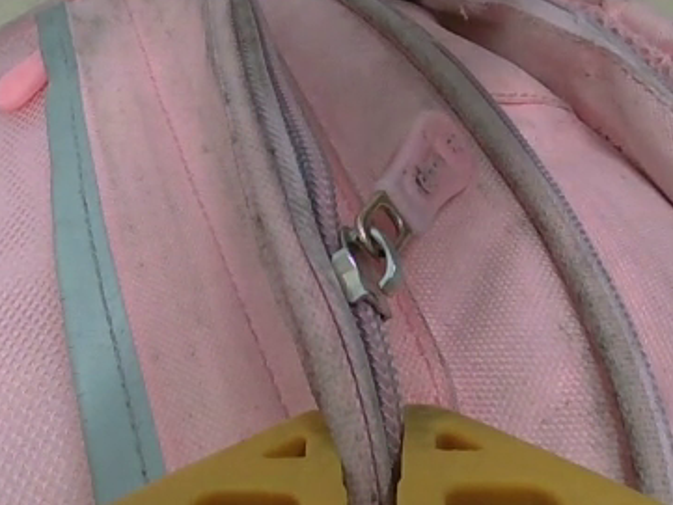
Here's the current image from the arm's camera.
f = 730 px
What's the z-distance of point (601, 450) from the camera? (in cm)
9.8 cm.
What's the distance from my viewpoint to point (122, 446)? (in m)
0.114 m.
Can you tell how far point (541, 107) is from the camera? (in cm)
15.2 cm.
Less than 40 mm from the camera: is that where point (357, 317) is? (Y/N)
N.
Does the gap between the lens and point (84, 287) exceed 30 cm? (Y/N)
N.
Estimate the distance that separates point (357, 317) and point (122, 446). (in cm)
4.5 cm.
